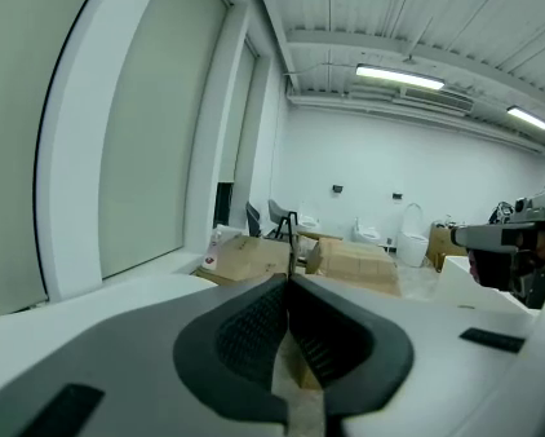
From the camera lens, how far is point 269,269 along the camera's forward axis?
49.67 inches

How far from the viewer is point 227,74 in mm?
1252

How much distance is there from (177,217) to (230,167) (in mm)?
930

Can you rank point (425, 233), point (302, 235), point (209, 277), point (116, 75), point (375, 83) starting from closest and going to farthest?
point (116, 75), point (209, 277), point (302, 235), point (375, 83), point (425, 233)

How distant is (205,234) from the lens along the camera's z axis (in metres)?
1.53

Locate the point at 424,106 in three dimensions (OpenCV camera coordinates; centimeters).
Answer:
(250.4, -172.1, 231.0)

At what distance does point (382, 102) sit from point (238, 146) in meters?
2.48

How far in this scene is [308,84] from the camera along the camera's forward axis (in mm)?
3047

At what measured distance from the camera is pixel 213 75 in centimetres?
126.1

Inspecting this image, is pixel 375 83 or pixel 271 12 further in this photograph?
pixel 375 83

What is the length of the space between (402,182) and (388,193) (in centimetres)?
34.1

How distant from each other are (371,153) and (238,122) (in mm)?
2507

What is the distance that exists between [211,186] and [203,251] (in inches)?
20.57

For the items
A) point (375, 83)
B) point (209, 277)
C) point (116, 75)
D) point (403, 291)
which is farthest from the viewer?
point (375, 83)

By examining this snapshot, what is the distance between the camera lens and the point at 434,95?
2.12m

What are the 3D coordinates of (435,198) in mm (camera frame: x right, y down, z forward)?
(3098, -247, 3029)

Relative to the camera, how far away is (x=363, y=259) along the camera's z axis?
1.30 meters

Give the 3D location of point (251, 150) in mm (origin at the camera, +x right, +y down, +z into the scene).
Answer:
(-258, -791, 2189)

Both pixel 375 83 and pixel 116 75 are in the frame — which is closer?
pixel 116 75

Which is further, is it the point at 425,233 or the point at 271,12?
the point at 425,233

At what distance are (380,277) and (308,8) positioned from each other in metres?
2.61

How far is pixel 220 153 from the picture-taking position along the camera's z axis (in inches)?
57.84

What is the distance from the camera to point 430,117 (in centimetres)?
235.9
